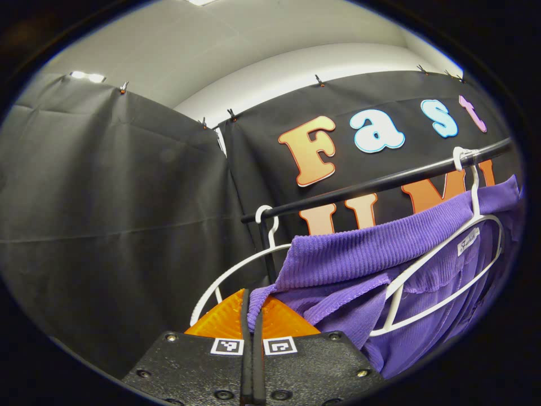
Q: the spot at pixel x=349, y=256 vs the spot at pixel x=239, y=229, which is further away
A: The spot at pixel x=239, y=229
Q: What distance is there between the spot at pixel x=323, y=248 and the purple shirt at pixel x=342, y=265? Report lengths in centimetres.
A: 2.5 cm
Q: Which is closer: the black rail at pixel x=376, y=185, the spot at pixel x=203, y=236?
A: The black rail at pixel x=376, y=185
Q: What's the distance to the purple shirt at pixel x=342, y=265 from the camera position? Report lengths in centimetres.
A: 13.0 cm
